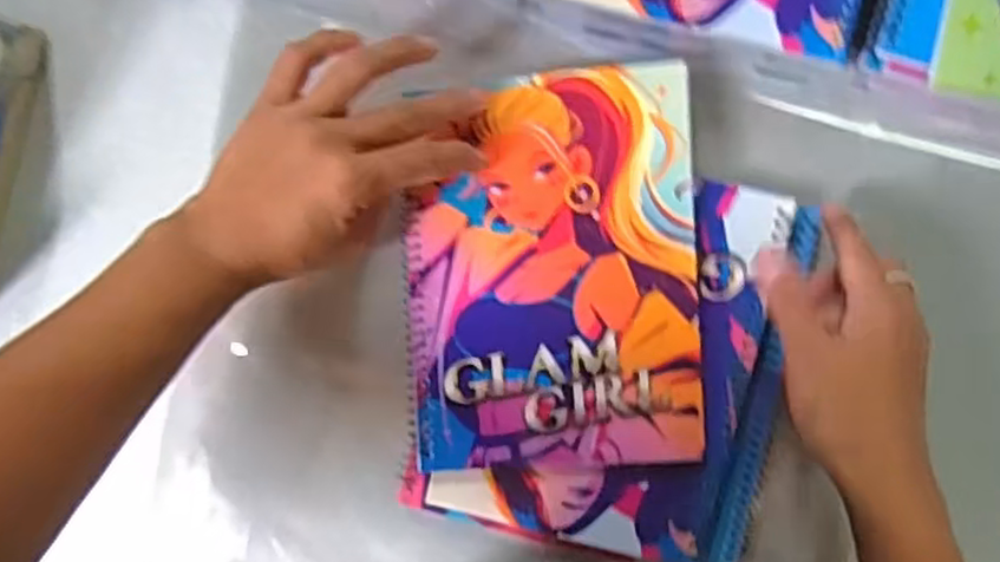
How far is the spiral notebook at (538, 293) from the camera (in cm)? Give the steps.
Edges: (556, 70), (556, 463)
True size ~ 19.9 cm
Size in pixels = 463 - 70 = 393 px
Focal length ~ 830 px
Distance = focal length * true size / size in pixels = 830 * 19.9 / 393 = 42.0 cm
